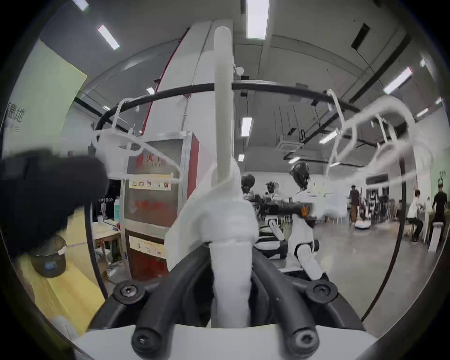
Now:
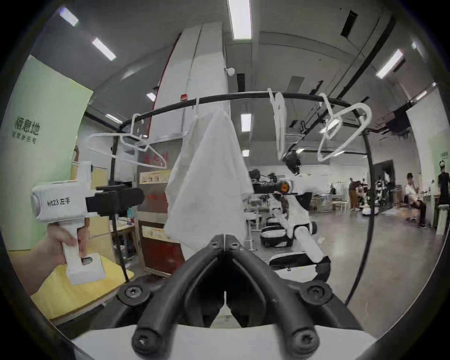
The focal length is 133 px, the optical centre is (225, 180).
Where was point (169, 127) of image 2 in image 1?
[169, 125]
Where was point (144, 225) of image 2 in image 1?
[131, 235]
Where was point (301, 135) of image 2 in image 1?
[300, 143]
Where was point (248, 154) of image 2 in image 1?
[243, 159]
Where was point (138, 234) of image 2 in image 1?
[125, 244]
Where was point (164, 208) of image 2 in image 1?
[155, 218]
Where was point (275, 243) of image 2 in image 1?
[269, 255]
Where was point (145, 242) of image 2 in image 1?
[132, 253]
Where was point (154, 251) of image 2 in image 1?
[141, 265]
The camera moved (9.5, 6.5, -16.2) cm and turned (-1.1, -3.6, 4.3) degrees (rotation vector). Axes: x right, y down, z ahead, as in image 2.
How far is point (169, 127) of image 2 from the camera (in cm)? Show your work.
Same point in image 1: (169, 125)
Lens distortion: too large to triangulate
Depth ≈ 147.2 cm
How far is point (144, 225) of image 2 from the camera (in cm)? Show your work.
Same point in image 1: (131, 235)
Lens distortion: too large to triangulate
Depth ≈ 117.5 cm
